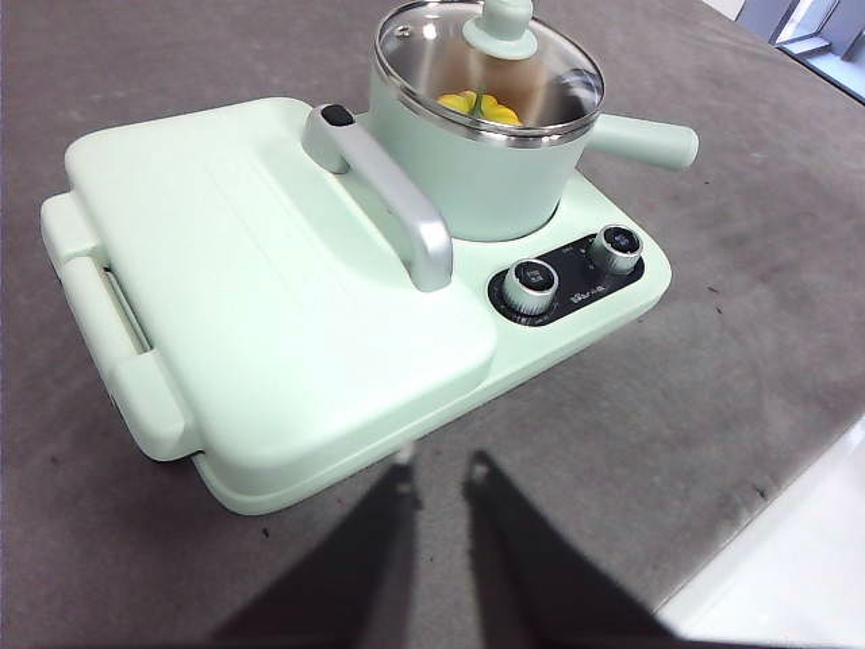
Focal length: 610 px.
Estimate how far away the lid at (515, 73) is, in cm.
41.3
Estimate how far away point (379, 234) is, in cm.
36.1
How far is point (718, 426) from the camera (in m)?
0.440
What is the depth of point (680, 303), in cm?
51.3
